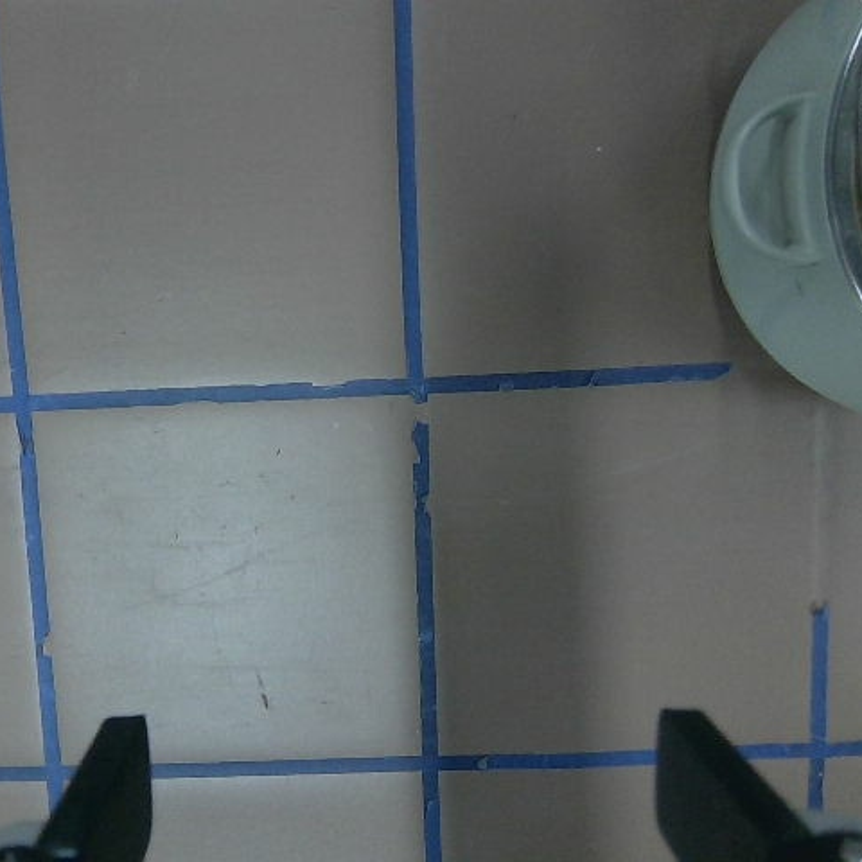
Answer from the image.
Is it a move to the right to line the TCP up with the pot at (x=794, y=272)?
Yep.
How far must the end effector move forward until its tips are level with the pot at (x=794, y=272)? Tell me briefly.
The pot at (x=794, y=272) is 24.9 centimeters ahead.
In the wrist camera's image, what's the vertical gap between the pot at (x=794, y=272) and the gripper's pointing direction? Tell me briefly.
The pot at (x=794, y=272) is 10.9 centimeters up.
